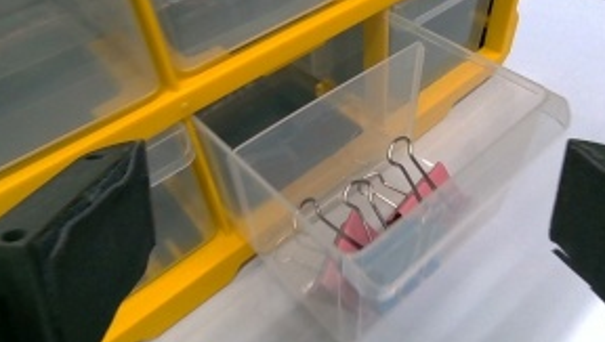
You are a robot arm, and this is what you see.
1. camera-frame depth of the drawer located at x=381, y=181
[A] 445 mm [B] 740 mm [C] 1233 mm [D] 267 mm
D
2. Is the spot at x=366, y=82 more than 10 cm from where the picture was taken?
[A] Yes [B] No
A
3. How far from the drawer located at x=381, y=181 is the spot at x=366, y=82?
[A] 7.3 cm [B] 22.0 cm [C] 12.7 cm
A
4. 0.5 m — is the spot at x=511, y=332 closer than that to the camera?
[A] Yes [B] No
A
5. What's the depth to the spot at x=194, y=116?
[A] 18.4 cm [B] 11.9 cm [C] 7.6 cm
A
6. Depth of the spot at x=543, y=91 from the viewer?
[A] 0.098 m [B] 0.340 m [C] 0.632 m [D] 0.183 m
D
